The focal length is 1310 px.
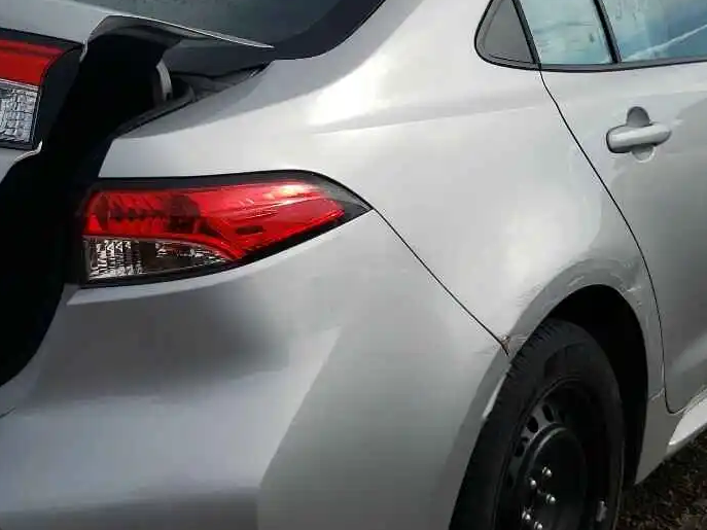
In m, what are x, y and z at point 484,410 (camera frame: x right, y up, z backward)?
(0.21, -0.23, -2.09)

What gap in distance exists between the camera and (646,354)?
262 cm

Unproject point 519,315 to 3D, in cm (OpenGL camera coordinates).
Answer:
(27, -8, -214)

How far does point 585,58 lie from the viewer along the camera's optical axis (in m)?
2.57

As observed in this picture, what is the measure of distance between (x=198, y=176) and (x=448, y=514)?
0.69 metres

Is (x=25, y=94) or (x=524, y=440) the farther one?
(x=524, y=440)

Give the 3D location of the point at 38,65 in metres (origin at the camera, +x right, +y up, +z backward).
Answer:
(-0.43, 0.27, -1.77)

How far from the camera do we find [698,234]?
278cm

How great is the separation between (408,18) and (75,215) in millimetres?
705

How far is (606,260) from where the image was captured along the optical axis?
240 cm

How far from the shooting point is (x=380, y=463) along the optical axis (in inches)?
76.1

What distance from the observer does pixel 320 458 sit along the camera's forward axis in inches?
73.0

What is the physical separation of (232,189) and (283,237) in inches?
3.9

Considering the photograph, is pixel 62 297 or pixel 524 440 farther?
pixel 524 440

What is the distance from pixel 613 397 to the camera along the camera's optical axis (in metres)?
2.51

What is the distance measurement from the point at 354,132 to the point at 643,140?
0.82 meters

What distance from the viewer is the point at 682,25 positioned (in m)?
2.98

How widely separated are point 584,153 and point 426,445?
70 centimetres

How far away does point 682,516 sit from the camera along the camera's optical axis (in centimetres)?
318

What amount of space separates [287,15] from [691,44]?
1168 millimetres

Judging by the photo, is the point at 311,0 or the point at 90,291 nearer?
the point at 90,291
